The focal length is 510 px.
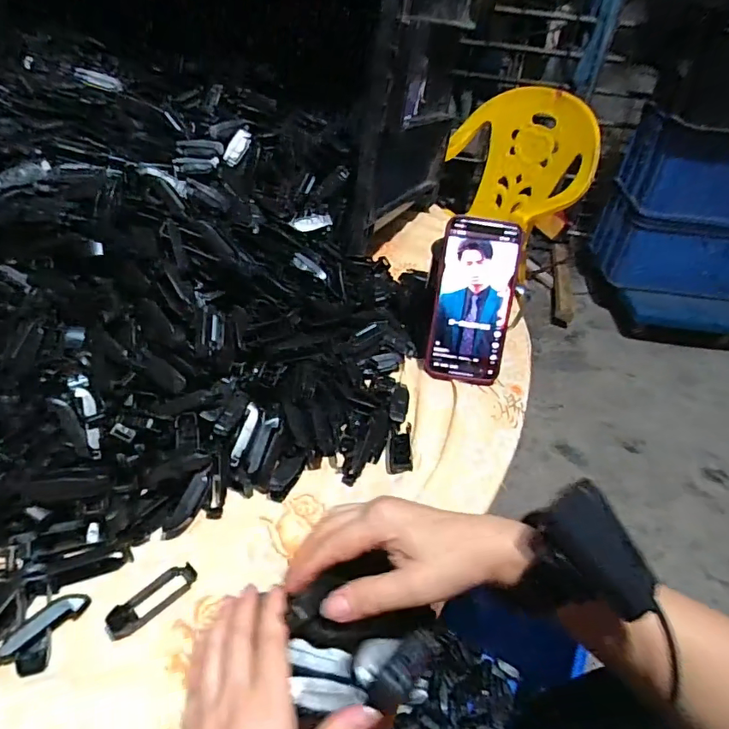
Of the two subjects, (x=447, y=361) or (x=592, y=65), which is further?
(x=592, y=65)

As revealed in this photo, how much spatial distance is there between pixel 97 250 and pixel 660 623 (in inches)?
18.59

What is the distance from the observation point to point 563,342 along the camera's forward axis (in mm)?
2142

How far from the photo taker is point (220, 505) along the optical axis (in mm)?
387

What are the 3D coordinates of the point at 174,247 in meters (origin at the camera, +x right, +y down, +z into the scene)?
(-0.157, -0.097, 0.420)

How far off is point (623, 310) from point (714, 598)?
1.201 meters

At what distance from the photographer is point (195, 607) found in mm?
332

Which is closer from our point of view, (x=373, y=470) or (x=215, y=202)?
(x=373, y=470)

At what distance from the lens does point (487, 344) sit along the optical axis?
521 mm

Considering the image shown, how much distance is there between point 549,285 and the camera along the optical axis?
7.288ft

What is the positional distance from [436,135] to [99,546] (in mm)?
662

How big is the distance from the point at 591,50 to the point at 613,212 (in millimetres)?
774

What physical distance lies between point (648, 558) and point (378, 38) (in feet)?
4.685

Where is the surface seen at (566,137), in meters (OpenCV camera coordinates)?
(0.637, -0.718, 1.605)

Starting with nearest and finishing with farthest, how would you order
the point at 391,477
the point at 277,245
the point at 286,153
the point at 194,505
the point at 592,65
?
the point at 194,505 → the point at 391,477 → the point at 277,245 → the point at 286,153 → the point at 592,65

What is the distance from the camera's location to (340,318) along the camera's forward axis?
1.632 ft

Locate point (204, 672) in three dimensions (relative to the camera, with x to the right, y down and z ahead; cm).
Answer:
(-8.9, 17.1, 28.1)

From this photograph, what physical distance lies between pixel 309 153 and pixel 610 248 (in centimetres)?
190.7

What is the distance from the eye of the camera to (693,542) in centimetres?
130.6

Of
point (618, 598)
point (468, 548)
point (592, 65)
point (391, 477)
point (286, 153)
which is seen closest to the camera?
point (618, 598)

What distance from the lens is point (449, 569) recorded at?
294 mm

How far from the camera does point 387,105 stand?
1.736 feet

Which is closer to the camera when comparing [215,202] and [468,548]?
[468,548]
